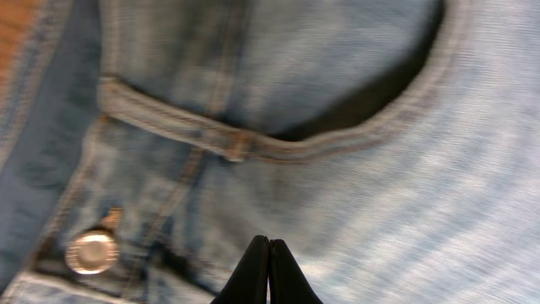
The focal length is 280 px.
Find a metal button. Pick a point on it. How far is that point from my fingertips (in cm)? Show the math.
Where the fingertips would meet: at (268, 249), depth ≈ 9.5 cm
Metal button: at (93, 250), depth ≈ 11.0 cm
Ahead = object depth − fingertip depth = 11.0 − 9.5 = 1.5 cm
Right of the fingertips ≈ -7.1 cm
Down from the fingertips ≈ 0.6 cm
Total distance = √(ahead² + right² + down²) = √(1.5² + (-7.1)² + 0.6²) = 7.3 cm
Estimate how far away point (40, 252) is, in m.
0.110
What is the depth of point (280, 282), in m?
0.062
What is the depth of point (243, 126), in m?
0.104
